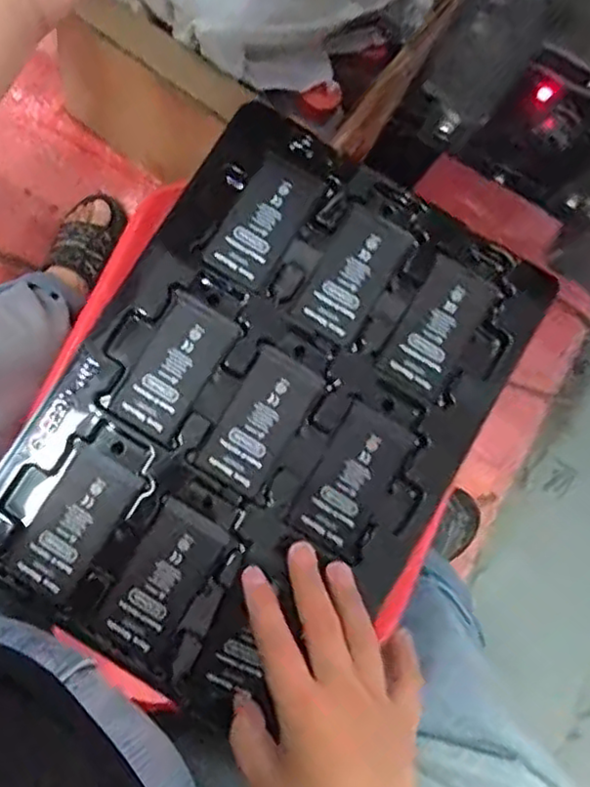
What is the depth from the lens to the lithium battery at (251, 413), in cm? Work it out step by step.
Opposite edges: (296, 362), (223, 481)
True span across the view ≈ 8.3 cm
Apparent span = √((296 - 223)² + (481 - 362)²) = 140 px
Focal length ≈ 680 px
Distance from the camera = focal length × true span / apparent span = 680 × 8.3 / 140 = 40.3 cm
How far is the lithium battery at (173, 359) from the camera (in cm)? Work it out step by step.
Opposite edges: (211, 309), (136, 428)
True span across the view ≈ 8.4 cm
Apparent span = √((211 - 136)² + (428 - 309)²) = 141 px
Distance from the camera = focal length × true span / apparent span = 680 × 8.4 / 141 = 40.5 cm
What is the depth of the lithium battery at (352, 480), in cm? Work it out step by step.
Opposite edges: (388, 419), (316, 542)
True span across the view ≈ 8.3 cm
Apparent span = √((388 - 316)² + (542 - 419)²) = 143 px
Distance from the camera = focal length × true span / apparent span = 680 × 8.3 / 143 = 39.5 cm
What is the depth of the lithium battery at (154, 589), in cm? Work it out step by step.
Opposite edges: (202, 516), (117, 646)
True span across the view ≈ 8.8 cm
Apparent span = √((202 - 117)² + (646 - 516)²) = 155 px
Distance from the camera = focal length × true span / apparent span = 680 × 8.8 / 155 = 38.6 cm
